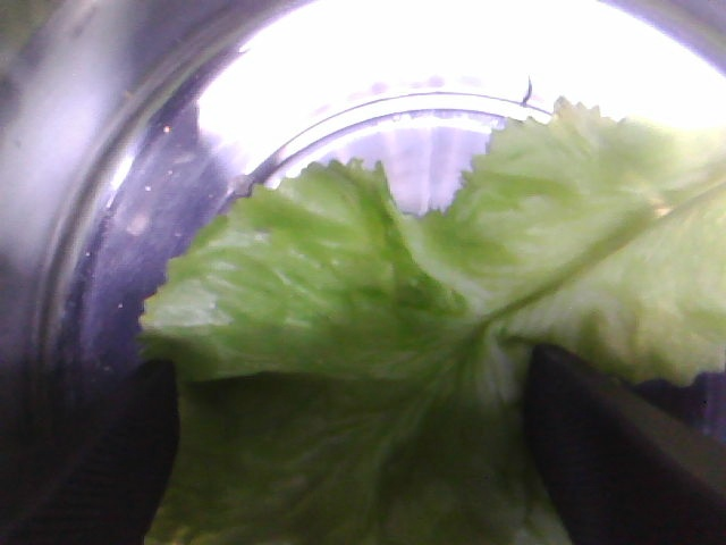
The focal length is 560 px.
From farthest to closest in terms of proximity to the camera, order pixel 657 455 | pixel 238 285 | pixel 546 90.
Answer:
pixel 546 90 > pixel 238 285 > pixel 657 455

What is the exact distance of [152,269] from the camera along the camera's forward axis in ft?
0.410

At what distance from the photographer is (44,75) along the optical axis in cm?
10.8

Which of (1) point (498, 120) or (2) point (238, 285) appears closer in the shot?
(2) point (238, 285)

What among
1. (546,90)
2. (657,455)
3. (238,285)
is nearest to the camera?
(657,455)

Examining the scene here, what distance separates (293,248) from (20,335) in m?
0.062

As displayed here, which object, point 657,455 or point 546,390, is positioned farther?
point 546,390

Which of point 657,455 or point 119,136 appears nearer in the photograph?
point 657,455

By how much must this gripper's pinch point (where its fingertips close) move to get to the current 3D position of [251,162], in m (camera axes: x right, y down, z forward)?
(-0.022, -0.049, 0.005)

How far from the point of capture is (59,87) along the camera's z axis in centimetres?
11.0

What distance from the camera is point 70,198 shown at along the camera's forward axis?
119 mm

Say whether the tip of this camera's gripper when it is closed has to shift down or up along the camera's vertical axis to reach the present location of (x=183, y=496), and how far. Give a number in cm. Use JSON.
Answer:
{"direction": "down", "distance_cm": 1.8}

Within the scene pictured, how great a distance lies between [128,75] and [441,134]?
6.8cm

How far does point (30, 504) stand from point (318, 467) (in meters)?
0.051

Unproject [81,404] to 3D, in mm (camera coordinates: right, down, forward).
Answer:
(-58, 34, 123)

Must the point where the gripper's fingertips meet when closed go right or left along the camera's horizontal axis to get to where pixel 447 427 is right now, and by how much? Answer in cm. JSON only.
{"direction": "right", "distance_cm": 1.9}

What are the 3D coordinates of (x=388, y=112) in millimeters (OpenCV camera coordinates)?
(9, -30, 125)

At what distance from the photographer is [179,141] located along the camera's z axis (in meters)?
0.122

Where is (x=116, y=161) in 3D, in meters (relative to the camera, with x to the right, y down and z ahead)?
(-0.050, -0.019, 0.121)

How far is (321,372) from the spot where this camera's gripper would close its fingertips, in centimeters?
1.7

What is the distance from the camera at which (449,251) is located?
0.106 m

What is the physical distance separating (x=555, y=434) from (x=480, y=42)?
8.2cm

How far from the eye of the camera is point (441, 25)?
0.395ft

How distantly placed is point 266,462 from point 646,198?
89mm

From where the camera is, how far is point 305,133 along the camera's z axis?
0.414 ft

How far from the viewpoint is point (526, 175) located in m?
0.106

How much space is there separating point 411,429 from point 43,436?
78mm
